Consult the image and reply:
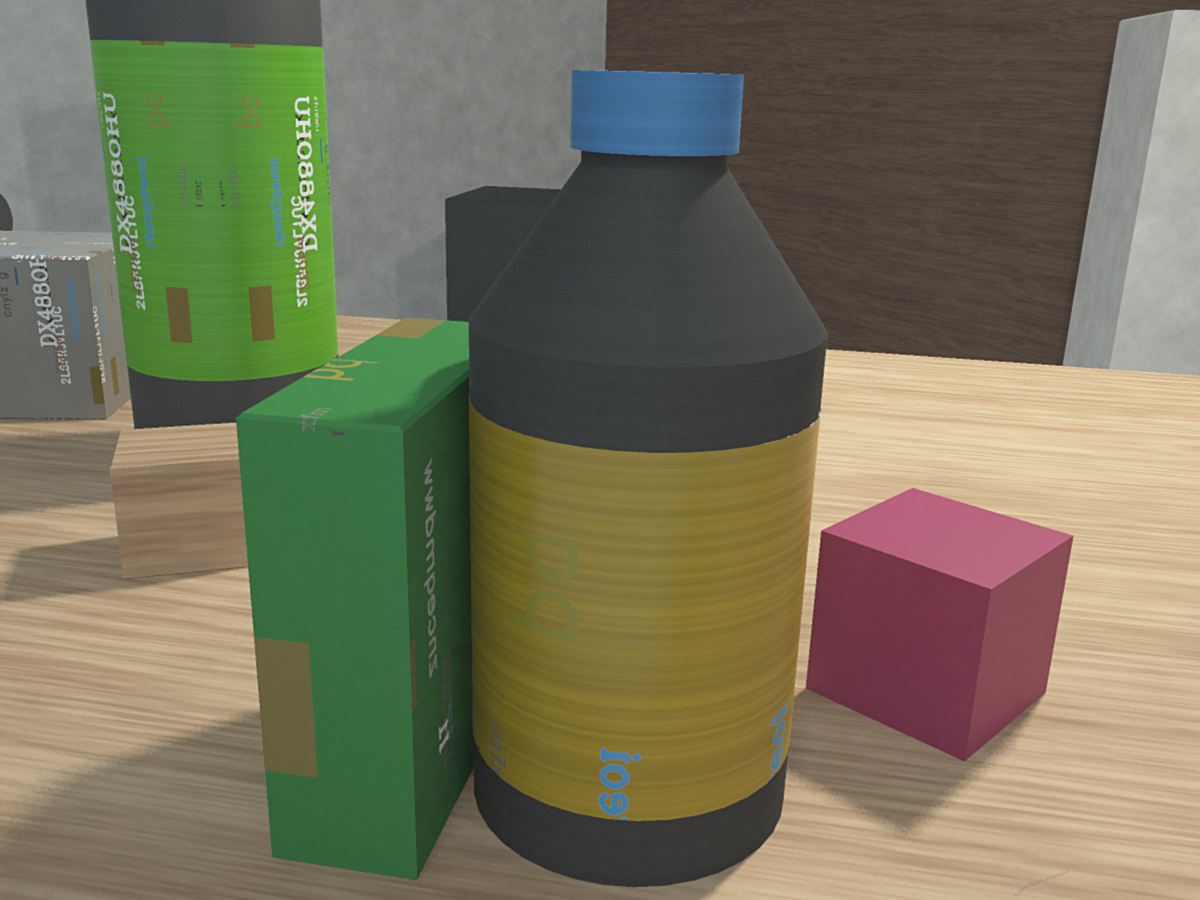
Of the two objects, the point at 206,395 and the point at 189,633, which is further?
the point at 206,395

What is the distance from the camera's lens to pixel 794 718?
0.27 meters

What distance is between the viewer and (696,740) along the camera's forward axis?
202mm

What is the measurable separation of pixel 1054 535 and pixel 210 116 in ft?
0.92

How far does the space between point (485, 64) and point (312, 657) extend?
11.334ft

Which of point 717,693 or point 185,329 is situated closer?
point 717,693

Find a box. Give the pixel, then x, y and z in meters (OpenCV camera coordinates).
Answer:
(364, 598), at (-0.041, 0.026, 0.192)

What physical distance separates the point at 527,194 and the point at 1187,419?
2352 millimetres

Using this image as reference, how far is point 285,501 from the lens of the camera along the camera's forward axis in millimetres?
189

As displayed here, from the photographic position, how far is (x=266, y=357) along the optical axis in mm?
389

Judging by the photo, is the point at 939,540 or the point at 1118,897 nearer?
the point at 1118,897

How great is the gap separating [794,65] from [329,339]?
2845 millimetres

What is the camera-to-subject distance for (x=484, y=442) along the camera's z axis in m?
0.20

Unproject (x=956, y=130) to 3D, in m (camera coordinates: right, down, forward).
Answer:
(0.840, -0.753, 2.631)

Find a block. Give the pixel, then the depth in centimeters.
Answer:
(936, 617), 24.9 centimeters

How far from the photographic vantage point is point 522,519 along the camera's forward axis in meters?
0.19

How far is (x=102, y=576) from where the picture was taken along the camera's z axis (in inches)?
12.97

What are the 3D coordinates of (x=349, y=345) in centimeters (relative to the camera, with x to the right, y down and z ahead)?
(-13.6, -5.7, 60.5)

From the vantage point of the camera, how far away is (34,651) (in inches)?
11.31
